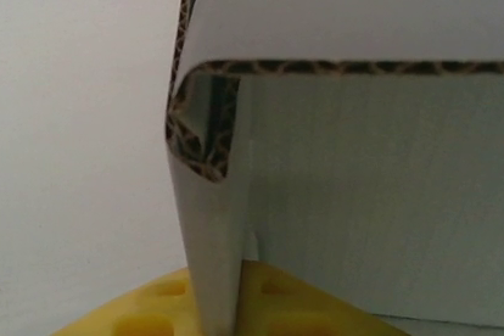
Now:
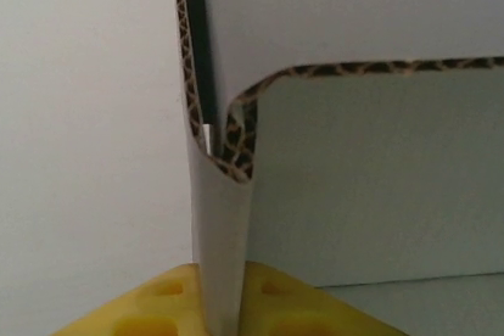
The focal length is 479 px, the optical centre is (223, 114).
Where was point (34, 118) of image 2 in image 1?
[31, 83]
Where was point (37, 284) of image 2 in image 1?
[51, 260]
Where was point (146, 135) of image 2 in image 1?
[155, 88]
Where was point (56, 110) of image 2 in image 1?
[53, 71]
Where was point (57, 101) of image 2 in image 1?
[54, 62]
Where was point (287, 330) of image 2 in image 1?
on the gripper
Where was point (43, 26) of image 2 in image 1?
out of view
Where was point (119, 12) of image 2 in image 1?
out of view
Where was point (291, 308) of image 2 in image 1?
on the gripper
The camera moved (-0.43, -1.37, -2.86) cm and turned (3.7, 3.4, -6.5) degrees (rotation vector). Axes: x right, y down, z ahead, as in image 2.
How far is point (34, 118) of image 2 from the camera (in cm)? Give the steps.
In image 1: (31, 83)
Lens distortion: small
Corrected for the turn = (31, 83) rotated by (-3.7, -3.4, 6.5) degrees = (1, 90)
Disparity in x = 1 - 34 = -33 px
Pixels from centre = 1 - 223 = -222 px
Depth = (focal length * move right - pixels from centre * move ahead) / disparity = (479 * (-0.43) - (-222) * (-2.86)) / (-33) = (-205.97 - 634.92) / (-33) = -840.89 / (-33) = 25.5 cm
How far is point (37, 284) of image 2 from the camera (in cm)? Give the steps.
In image 1: (51, 260)
Lens distortion: small
Corrected for the turn = (51, 260) rotated by (-3.7, -3.4, 6.5) degrees = (-4, 275)
Disparity in x = -4 - 37 = -41 px
Pixels from centre = -4 - 223 = -227 px
Depth = (focal length * move right - pixels from centre * move ahead) / disparity = (479 * (-0.43) - (-227) * (-2.86)) / (-41) = (-205.97 - 649.22) / (-41) = -855.19 / (-41) = 20.9 cm
